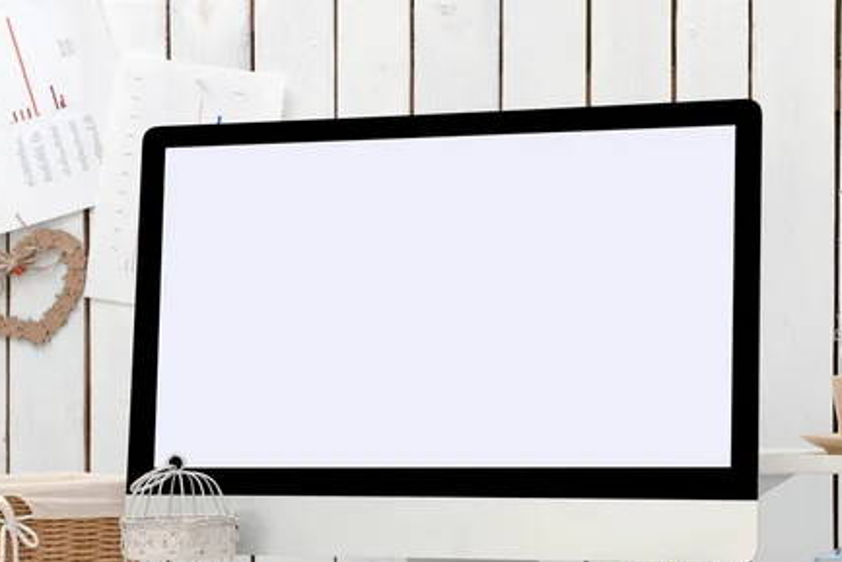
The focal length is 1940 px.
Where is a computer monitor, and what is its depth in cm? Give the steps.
Location: (461, 341)
Edges: (140, 323), (753, 358)
Size in the image = sqrt((753 - 140)**2 + (358 - 323)**2) = 614 px
Real size ~ 58.4 cm
Distance from the camera = focal length * real size / size in the image = 1940 * 58.4 / 614 = 184.5 cm
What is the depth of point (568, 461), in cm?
180.6
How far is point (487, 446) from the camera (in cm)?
182.9
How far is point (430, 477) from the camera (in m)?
1.834
